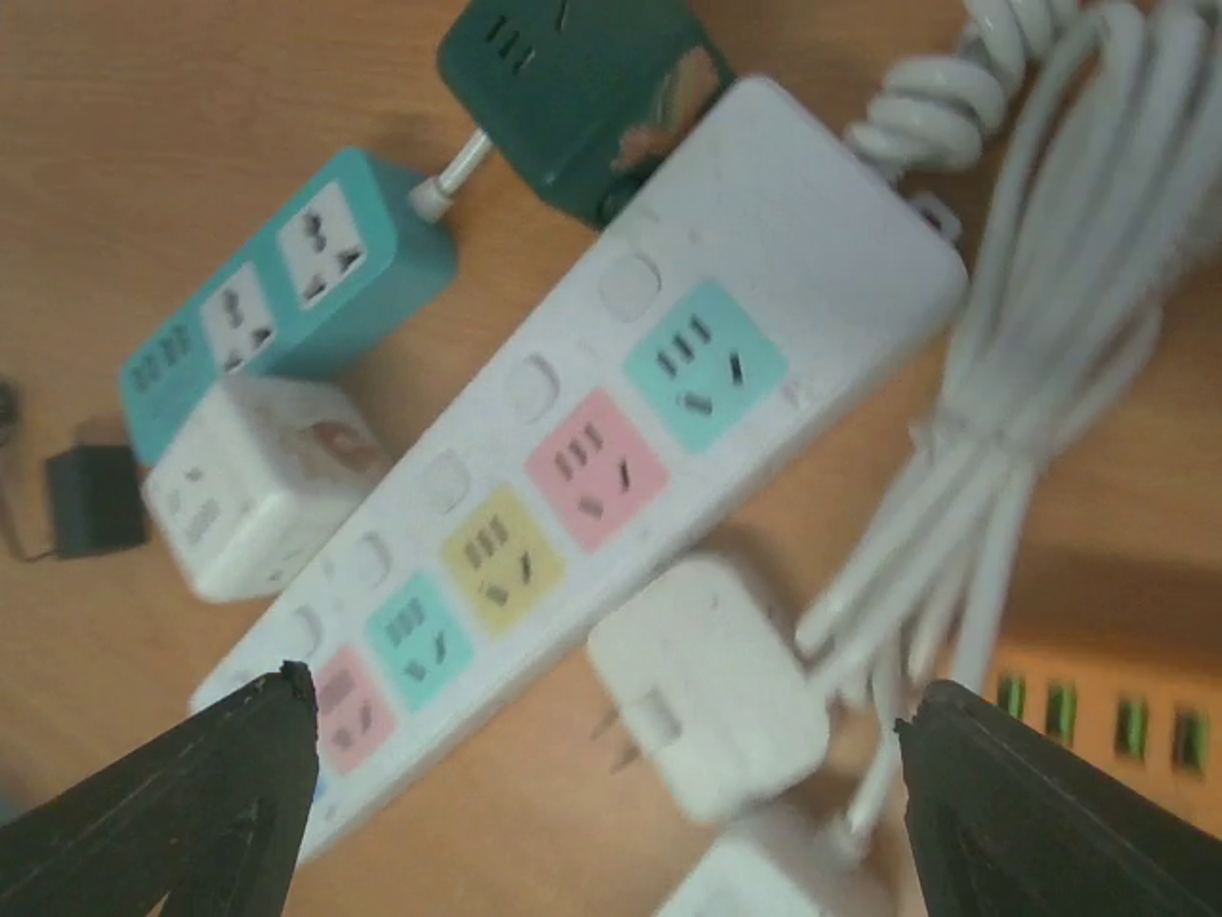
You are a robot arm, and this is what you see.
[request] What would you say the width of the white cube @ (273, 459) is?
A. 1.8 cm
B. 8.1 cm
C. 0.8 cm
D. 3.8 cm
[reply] B
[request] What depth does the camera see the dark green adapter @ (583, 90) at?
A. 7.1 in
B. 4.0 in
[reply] A
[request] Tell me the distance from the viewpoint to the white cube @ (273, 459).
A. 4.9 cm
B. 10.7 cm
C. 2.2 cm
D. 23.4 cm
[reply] D
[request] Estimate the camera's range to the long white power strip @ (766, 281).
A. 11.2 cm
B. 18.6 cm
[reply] B
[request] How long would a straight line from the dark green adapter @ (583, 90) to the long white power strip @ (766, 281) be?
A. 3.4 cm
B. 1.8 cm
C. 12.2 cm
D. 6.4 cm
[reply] D
